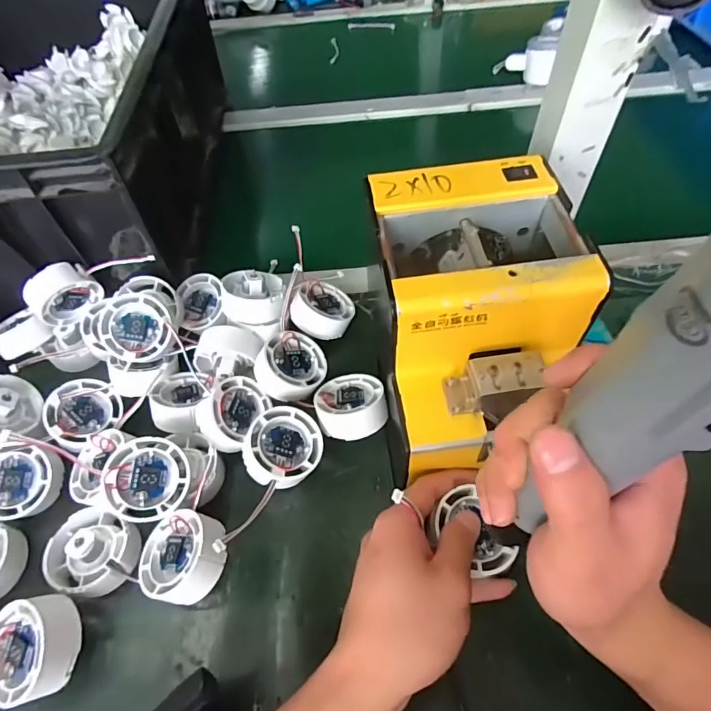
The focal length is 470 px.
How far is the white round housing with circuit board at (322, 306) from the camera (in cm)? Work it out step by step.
Endpoints: (294, 294), (349, 325)
True size ≈ 5.7 cm
Apparent size = √((349 - 294)² + (325 - 294)²) = 63 px
Depth = focal length · true size / apparent size = 470 · 5.7 / 63 = 42.5 cm
